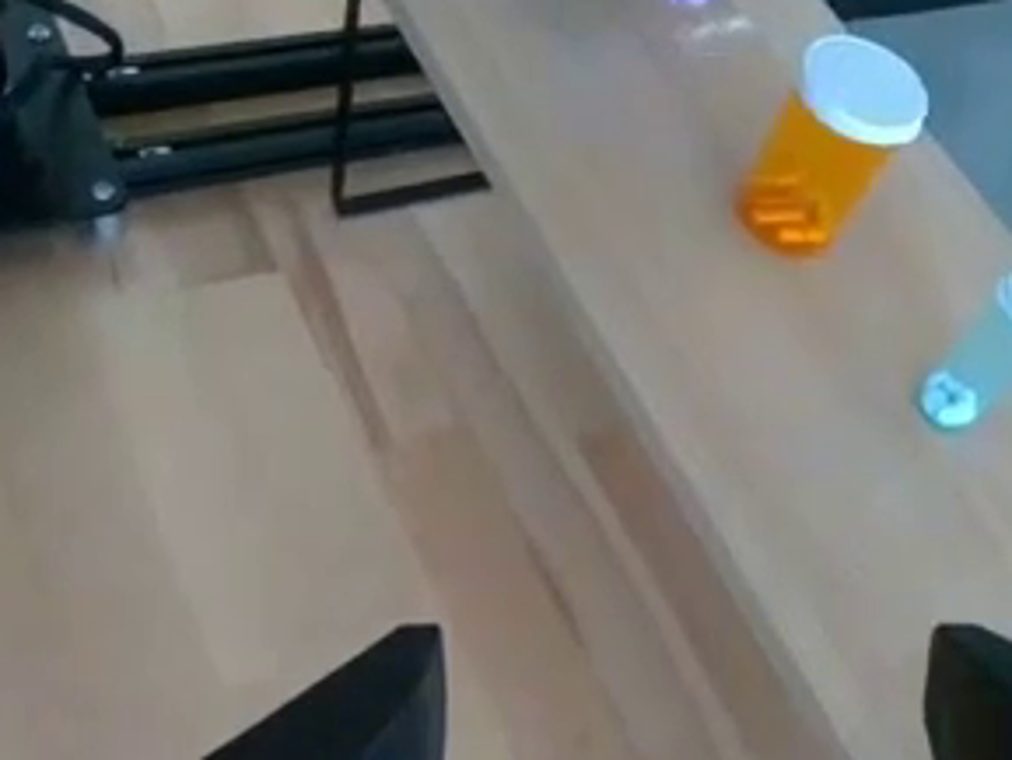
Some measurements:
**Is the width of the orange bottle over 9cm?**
no

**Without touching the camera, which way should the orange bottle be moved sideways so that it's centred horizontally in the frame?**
left

